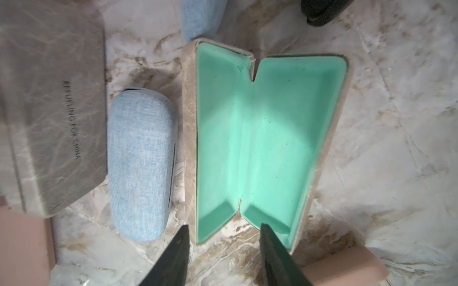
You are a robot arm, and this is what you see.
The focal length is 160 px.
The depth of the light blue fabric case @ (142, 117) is 136 millimetres.
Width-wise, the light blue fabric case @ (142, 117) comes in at 59 millimetres.
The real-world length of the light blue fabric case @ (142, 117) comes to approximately 152 millimetres.
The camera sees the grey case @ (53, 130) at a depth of 121 millimetres.
